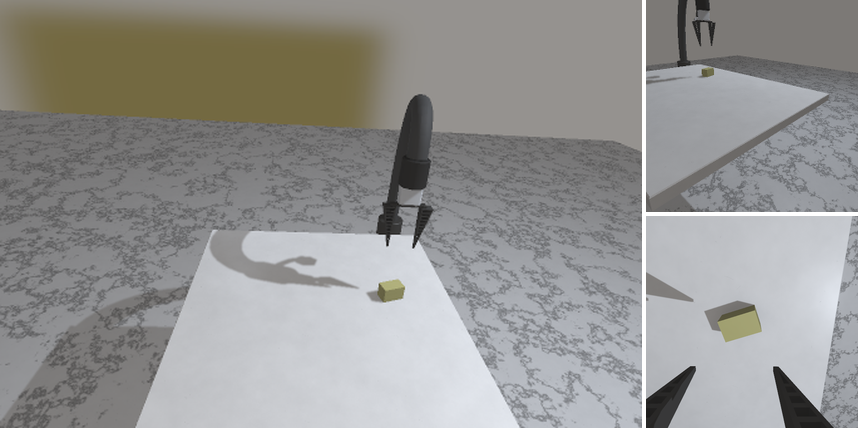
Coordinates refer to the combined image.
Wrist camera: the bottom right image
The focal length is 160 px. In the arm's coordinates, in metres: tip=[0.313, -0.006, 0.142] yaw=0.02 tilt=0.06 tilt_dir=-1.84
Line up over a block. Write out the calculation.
Block: pixel (739, 323)
Where the gripper would land: (742, 323)
Offset right in the picture ≈ -0.005 m
Offset up in the picture ≈ -0.001 m
Picture right, in the arm's axes = (cos(yaw), sin(yaw)) = (cos(0.02), sin(0.02)) = (1.000, 0.020)
Picture up, in the arm's axes = (-sin(yaw), cos(yaw)) = (-0.020, 1.000)
Move = offset right × picture right + offset up × picture up = -0.005 × (1.000, 0.020) + (-0.001) × (-0.020, 1.000) = (-0.005, -0.001) m
New position = tip + move = (0.313, -0.006) + (-0.005, -0.001) = (0.308, -0.007) m
Length of the move = √((-0.005)² + (-0.001)²) = 0.005 m
Lined up before moving (within 0.02 m)? 0.005 < 0.02, so yes
